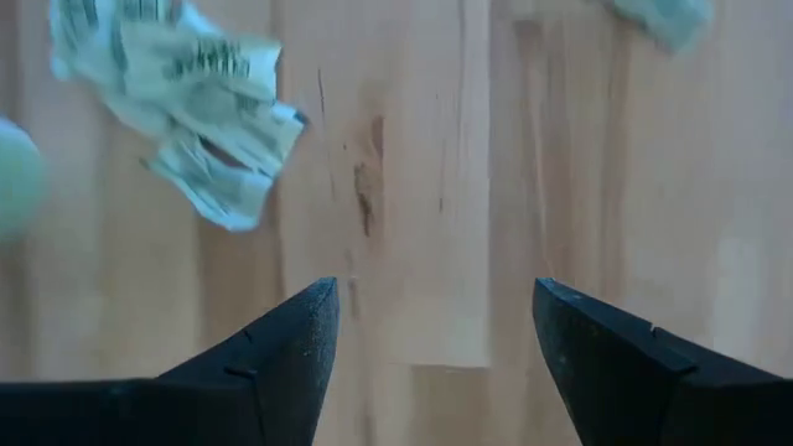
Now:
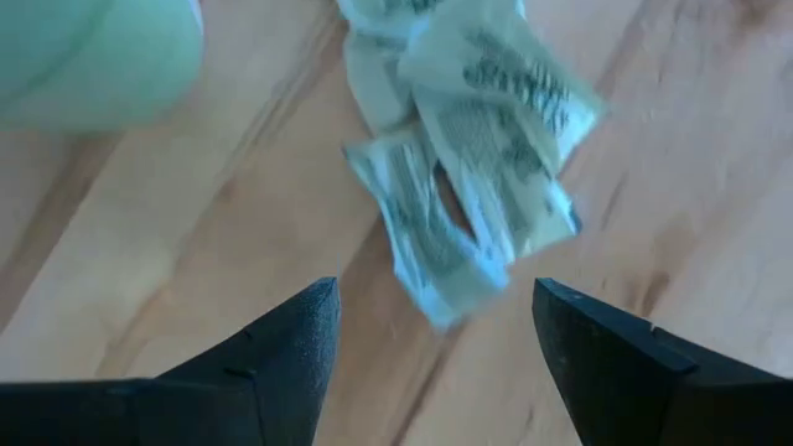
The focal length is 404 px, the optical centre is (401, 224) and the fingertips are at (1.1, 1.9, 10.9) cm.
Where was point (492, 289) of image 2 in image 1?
[269, 189]
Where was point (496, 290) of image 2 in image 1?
[273, 188]
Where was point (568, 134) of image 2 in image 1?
[254, 72]
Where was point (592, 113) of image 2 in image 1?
[274, 48]
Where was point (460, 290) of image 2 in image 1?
[252, 203]
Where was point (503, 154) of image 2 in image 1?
[236, 107]
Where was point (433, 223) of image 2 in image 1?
[212, 173]
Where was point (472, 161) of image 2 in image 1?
[220, 123]
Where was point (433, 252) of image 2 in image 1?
[223, 190]
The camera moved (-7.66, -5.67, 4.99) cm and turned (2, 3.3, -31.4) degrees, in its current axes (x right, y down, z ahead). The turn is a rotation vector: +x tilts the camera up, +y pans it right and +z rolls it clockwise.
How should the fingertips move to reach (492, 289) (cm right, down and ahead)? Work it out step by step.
Match in image 1: (269, 189)
Lens distortion: small
With the camera's turn undone = (269, 189) rotated by (-2, -3.3, 31.4) degrees = (279, 131)
Disparity in x = 279 − 492 = -213 px
Pixels from centre = 279 − 401 = -122 px
Depth = (focal length × move right − pixels from centre × move ahead) ÷ disparity = (404 × (-7.66) − (-122) × 4.99) ÷ (-213) = (-3094.64 − (-608.78)) ÷ (-213) = -2485.86 ÷ (-213) = 11.7 cm
Right of the camera = (x − centre x) × depth ÷ focal length = (492 − 401) × 11.7 ÷ 404 = 2.6 cm
Down from the camera = (y − centre y) × depth ÷ focal length = (289 − 224) × 11.7 ÷ 404 = 1.9 cm
From the fingertips = (right, down, depth) − fingertips = (2.6, 1.9, 11.7) − (1.1, 1.9, 10.9) = (1.5, 0.0, 0.8) cm
Between the fingers? maybe
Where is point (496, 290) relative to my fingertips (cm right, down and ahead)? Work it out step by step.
Match in image 1: (273, 188)
Lens distortion: small
With the camera's turn undone = (273, 188) rotated by (-2, -3.3, 31.4) degrees = (283, 133)
Disparity in x = 283 − 496 = -213 px
Pixels from centre = 283 − 401 = -118 px
Depth = (focal length × move right − pixels from centre × move ahead) ÷ disparity = (404 × (-7.66) − (-118) × 4.99) ÷ (-213) = (-3094.64 − (-588.82)) ÷ (-213) = -2505.82 ÷ (-213) = 11.8 cm
Right of the camera = (x − centre x) × depth ÷ focal length = (496 − 401) × 11.8 ÷ 404 = 2.8 cm
Down from the camera = (y − centre y) × depth ÷ focal length = (290 − 224) × 11.8 ÷ 404 = 1.9 cm
From the fingertips = (right, down, depth) − fingertips = (2.8, 1.9, 11.8) − (1.1, 1.9, 10.9) = (1.7, 0.0, 0.9) cm
Between the fingers? maybe
